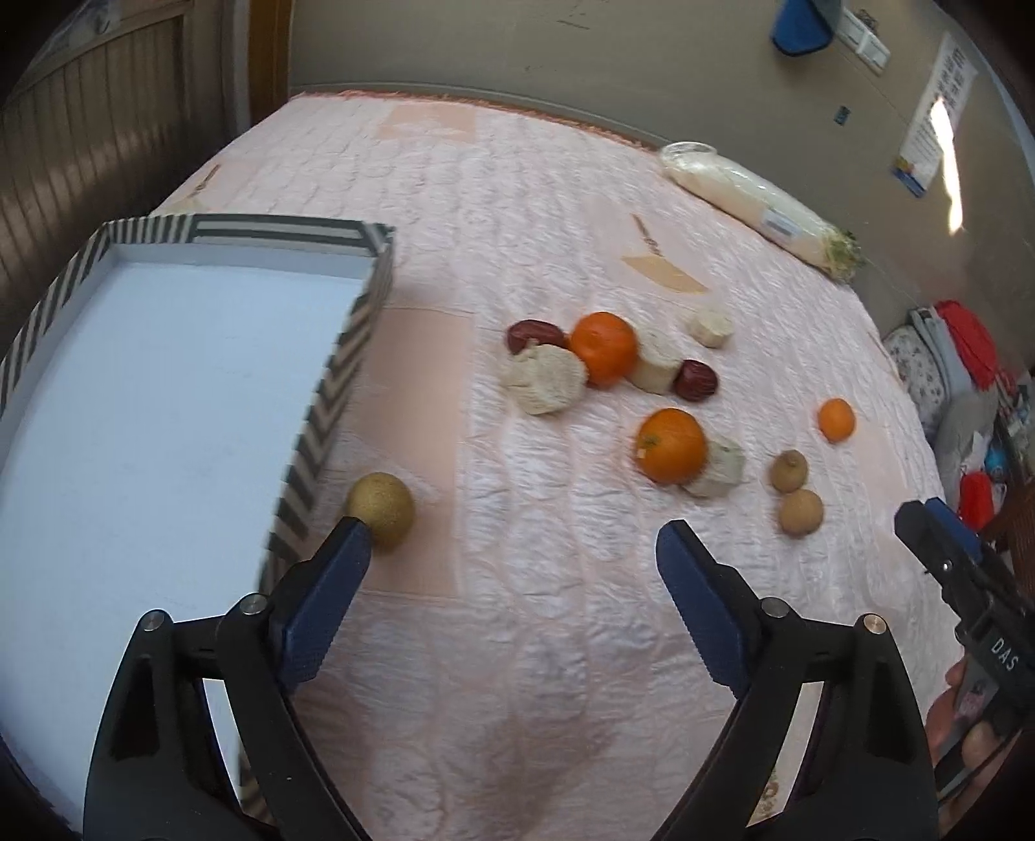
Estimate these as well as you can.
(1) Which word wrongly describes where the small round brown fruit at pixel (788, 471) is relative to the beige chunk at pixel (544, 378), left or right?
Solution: Left.
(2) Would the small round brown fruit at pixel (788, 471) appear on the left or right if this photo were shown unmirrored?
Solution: Right.
